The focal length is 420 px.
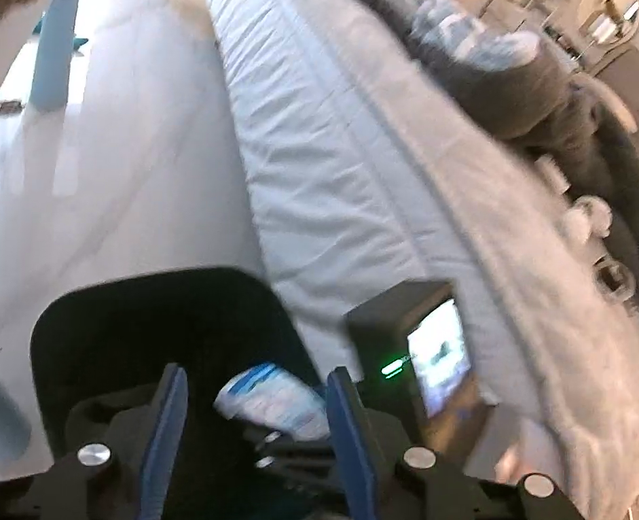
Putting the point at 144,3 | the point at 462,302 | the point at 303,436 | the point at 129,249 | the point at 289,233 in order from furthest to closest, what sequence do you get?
1. the point at 144,3
2. the point at 129,249
3. the point at 289,233
4. the point at 462,302
5. the point at 303,436

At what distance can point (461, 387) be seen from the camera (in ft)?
0.623

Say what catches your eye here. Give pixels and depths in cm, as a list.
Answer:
- bin (98,338): 30.6 cm
- quilted bed (362,146): 40.3 cm

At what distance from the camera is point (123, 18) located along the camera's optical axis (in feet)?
3.236

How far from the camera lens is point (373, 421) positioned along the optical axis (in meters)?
0.095

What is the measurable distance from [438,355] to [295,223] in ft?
0.974

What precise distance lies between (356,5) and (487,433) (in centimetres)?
57.0

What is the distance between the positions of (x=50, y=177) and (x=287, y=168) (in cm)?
44.0

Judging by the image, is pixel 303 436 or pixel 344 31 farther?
pixel 344 31

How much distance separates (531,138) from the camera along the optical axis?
495mm

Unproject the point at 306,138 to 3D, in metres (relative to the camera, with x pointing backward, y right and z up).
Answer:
(-0.457, -0.012, 0.137)

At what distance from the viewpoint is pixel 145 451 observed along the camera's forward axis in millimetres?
77

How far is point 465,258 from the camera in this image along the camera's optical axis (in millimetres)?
312

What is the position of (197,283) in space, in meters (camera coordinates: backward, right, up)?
(-0.346, -0.104, -0.020)

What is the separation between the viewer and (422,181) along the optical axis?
1.151 feet

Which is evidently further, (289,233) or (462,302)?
(289,233)

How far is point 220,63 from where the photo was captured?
1.072m

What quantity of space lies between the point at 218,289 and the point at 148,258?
32.7 centimetres
